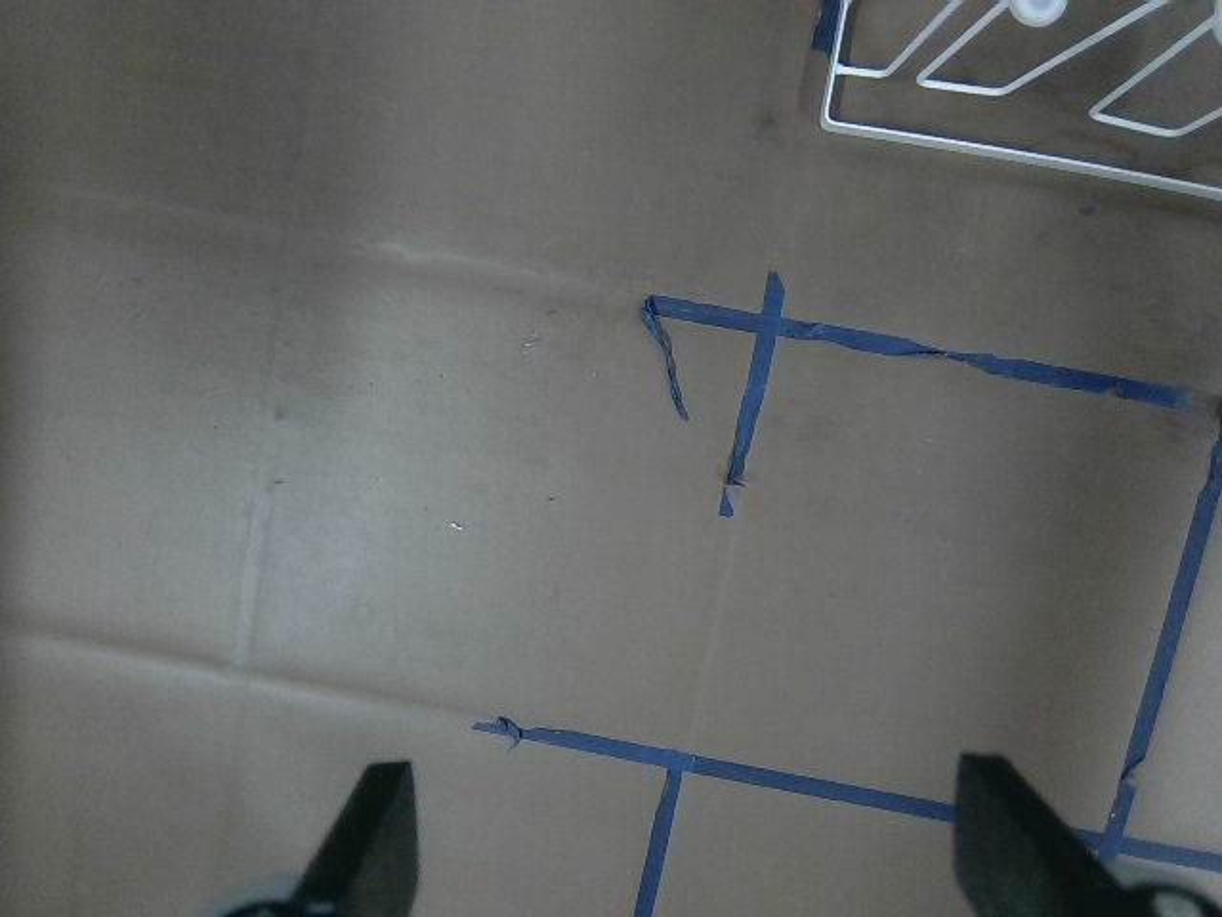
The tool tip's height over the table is 31.0 centimeters.
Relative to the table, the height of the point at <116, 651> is 0.0 centimeters.
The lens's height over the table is 46.1 centimeters.
